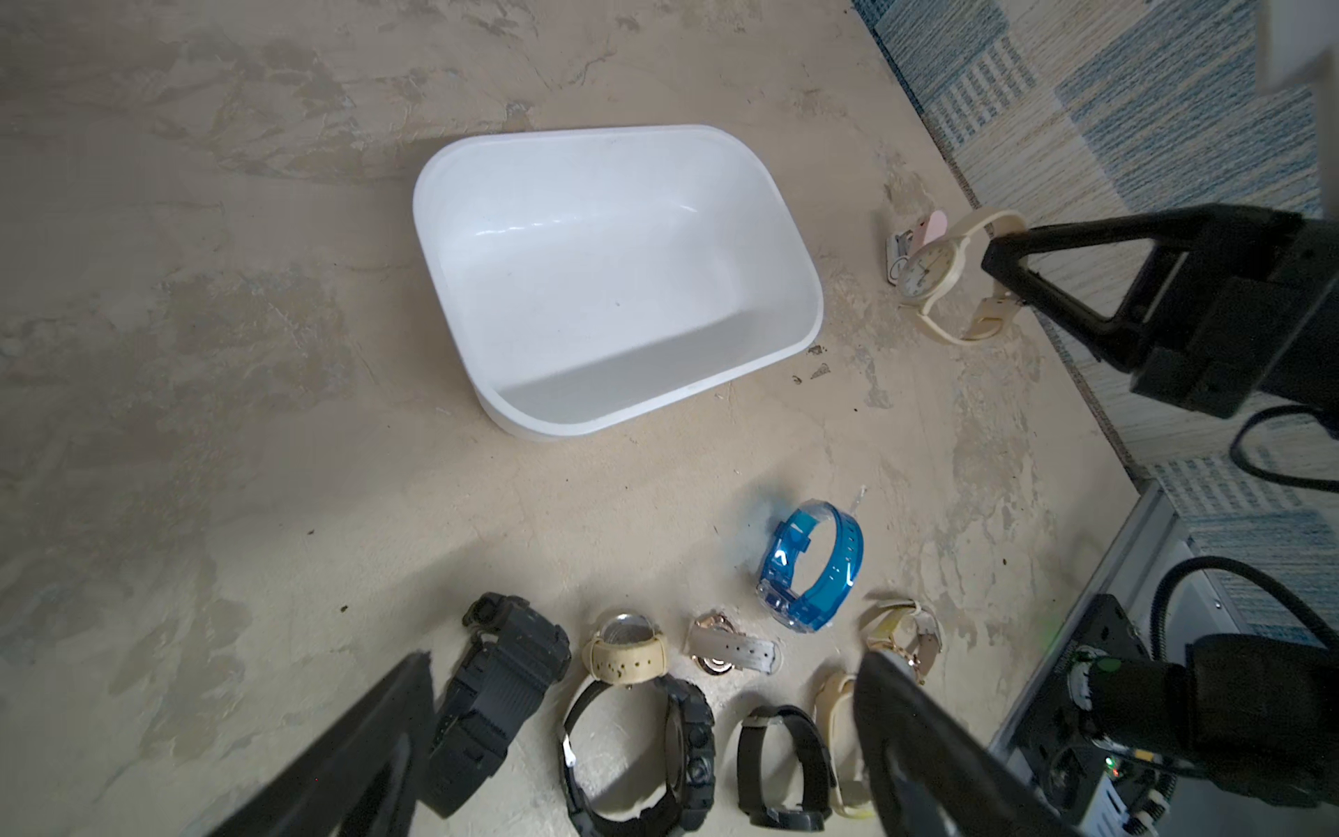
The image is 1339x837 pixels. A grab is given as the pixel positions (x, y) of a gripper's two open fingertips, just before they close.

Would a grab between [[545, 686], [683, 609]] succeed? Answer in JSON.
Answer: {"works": true}

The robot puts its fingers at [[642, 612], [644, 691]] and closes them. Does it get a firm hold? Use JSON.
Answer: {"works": true}

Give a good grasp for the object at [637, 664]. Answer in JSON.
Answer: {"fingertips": [[621, 611], [622, 695]]}

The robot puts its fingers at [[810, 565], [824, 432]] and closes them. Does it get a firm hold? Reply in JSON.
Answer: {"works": false, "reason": "finger_hits_object"}

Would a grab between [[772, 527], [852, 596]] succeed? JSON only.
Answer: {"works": true}

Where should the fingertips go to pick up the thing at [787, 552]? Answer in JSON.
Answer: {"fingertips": [[794, 640], [810, 490]]}

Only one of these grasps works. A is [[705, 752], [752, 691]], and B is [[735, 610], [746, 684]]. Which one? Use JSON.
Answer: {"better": "B", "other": "finger_hits_object"}

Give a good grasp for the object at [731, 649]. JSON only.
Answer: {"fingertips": [[739, 689], [748, 614]]}

